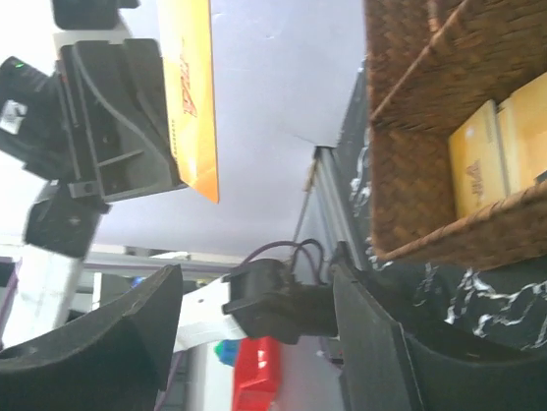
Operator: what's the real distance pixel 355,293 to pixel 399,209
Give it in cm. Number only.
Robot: 20.5
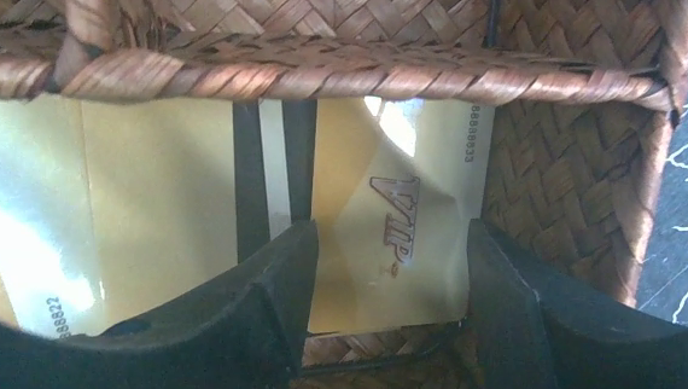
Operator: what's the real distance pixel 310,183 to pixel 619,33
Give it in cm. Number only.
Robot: 8.9
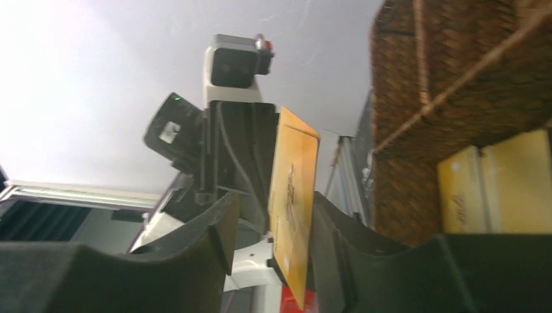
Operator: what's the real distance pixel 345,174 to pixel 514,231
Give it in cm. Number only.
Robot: 46.6
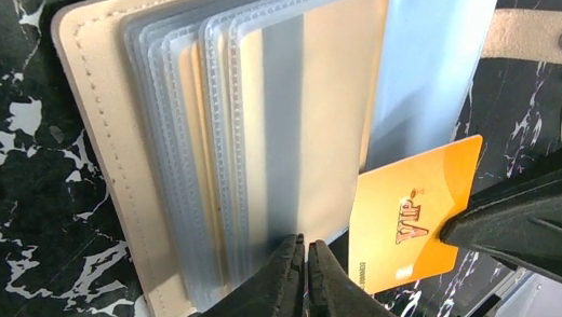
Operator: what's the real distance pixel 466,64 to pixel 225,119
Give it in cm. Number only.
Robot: 11.5
